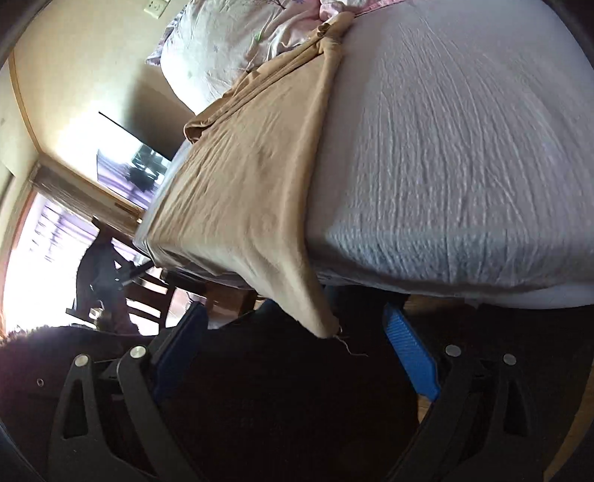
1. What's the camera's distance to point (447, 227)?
about 7.4 cm
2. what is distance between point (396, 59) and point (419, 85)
about 5.7 cm
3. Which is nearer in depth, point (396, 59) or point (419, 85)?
point (419, 85)
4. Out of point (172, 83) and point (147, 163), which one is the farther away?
point (147, 163)
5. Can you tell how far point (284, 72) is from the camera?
about 26.9 cm
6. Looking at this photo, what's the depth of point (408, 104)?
about 10.6 cm
